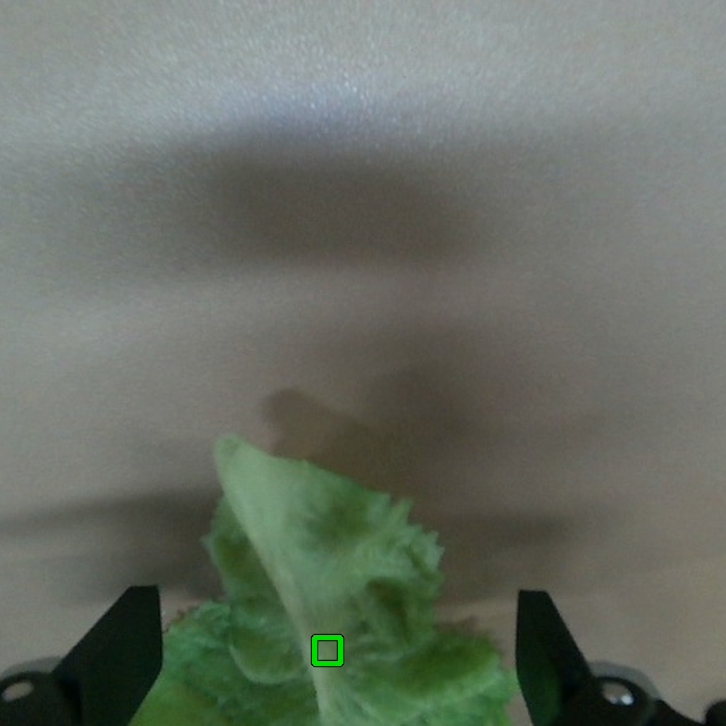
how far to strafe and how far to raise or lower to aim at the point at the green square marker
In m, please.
left 0.003, down 0.003
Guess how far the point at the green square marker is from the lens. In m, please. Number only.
0.147
